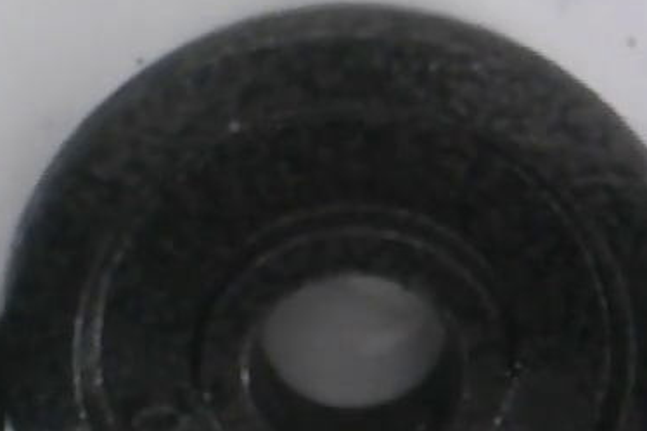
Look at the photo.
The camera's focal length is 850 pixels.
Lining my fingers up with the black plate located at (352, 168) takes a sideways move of 1 millimetre left.
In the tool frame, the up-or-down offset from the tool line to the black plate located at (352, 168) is 34 millimetres up.
